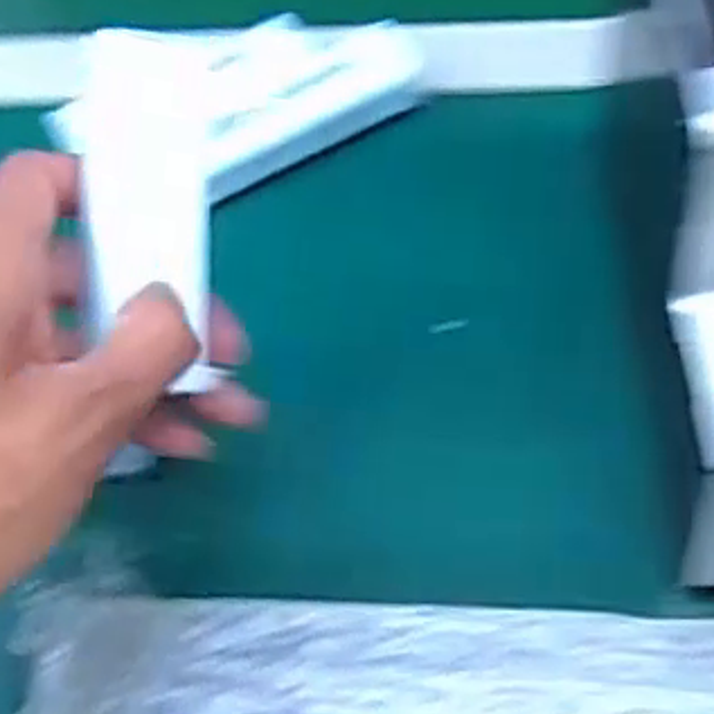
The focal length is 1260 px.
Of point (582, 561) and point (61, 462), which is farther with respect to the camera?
point (582, 561)

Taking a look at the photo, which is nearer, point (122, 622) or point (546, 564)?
point (122, 622)

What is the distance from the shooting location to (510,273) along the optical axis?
0.490 m

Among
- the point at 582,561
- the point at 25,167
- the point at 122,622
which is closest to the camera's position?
the point at 25,167

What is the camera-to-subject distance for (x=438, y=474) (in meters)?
0.473

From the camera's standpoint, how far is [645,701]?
1.219 ft

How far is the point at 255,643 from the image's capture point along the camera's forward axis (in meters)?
0.395

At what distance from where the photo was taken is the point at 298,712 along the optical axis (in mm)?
378

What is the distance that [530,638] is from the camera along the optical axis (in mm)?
388

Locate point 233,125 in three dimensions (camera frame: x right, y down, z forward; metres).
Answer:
(-0.049, -0.093, 0.500)

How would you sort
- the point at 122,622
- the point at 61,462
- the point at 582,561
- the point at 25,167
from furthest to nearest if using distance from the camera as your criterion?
the point at 582,561
the point at 122,622
the point at 25,167
the point at 61,462

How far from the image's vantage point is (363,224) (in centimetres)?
49.6

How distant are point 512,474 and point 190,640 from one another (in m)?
0.144

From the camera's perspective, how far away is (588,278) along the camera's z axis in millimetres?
488

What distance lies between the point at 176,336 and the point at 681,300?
139mm

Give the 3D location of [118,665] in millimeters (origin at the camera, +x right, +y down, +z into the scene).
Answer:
(-72, 93, 389)

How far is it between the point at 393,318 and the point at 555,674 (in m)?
0.156

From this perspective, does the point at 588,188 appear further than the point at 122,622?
Yes

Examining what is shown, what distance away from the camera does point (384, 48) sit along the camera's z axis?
19.76 inches

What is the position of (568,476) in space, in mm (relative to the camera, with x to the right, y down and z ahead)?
(79, 44, 475)

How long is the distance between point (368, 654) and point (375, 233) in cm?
17.4

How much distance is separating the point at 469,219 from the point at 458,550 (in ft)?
0.424

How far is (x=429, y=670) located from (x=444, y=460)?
0.344 feet
